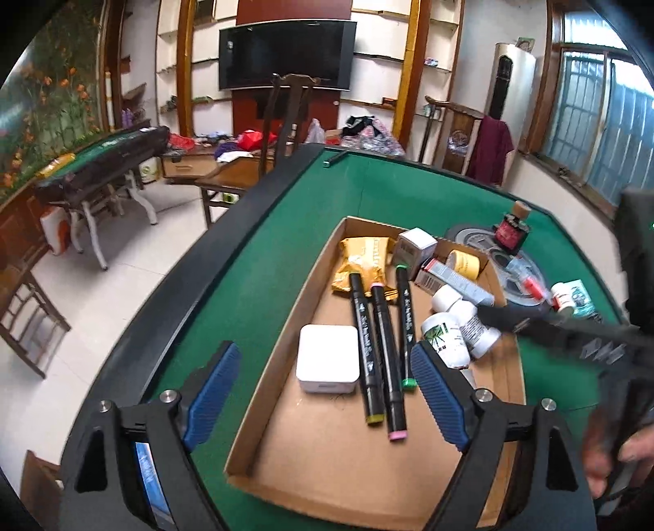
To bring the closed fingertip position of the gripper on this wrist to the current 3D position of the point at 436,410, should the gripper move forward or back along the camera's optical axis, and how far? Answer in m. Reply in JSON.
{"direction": "back", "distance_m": 0.050}

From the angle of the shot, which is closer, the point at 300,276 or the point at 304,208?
the point at 300,276

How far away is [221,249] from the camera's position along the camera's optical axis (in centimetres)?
29.2

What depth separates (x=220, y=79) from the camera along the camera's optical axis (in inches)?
66.53

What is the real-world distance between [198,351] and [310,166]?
48.4 centimetres

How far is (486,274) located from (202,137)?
2821 mm

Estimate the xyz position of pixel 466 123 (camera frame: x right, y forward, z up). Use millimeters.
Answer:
(759, 1018, 822)

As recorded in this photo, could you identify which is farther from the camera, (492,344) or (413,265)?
(413,265)

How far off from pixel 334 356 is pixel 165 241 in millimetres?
1761

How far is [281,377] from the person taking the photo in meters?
0.18

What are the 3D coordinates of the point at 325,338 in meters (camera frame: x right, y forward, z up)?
(-0.001, 0.191, -0.049)

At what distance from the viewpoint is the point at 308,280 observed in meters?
0.22

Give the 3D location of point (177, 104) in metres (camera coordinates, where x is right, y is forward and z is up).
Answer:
(-1.602, 1.883, 1.834)

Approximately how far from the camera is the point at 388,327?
209mm

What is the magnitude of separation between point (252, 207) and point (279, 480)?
36.1cm

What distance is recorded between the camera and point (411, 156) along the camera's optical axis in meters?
2.04

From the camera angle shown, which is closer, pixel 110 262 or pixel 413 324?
pixel 413 324

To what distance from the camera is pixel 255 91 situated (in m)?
1.84

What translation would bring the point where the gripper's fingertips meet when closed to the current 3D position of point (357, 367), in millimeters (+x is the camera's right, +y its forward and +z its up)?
(23, 44, -33)

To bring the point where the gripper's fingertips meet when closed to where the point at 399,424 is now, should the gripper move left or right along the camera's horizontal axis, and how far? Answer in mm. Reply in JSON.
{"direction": "right", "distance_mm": 53}

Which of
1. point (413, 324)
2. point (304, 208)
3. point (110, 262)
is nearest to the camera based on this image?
point (413, 324)

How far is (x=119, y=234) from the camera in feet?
4.97

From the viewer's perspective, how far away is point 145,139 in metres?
1.11

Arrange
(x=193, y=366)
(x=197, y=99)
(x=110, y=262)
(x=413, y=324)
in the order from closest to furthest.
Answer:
(x=193, y=366) → (x=413, y=324) → (x=110, y=262) → (x=197, y=99)

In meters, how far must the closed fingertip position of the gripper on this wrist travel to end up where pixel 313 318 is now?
0.10

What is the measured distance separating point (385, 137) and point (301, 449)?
6.486 ft

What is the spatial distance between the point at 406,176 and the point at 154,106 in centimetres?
308.7
